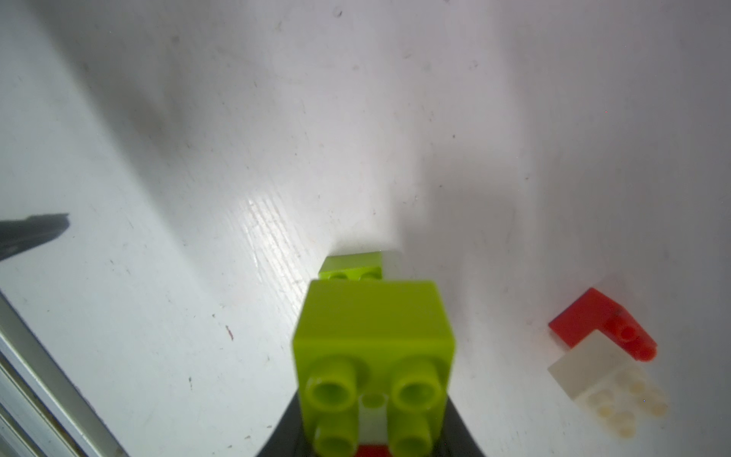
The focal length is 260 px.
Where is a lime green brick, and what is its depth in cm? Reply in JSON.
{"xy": [356, 267], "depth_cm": 12.8}
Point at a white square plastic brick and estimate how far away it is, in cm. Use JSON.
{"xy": [597, 373], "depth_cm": 11.6}
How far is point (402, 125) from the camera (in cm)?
12.4
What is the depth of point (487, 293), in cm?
14.6
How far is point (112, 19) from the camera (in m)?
0.115
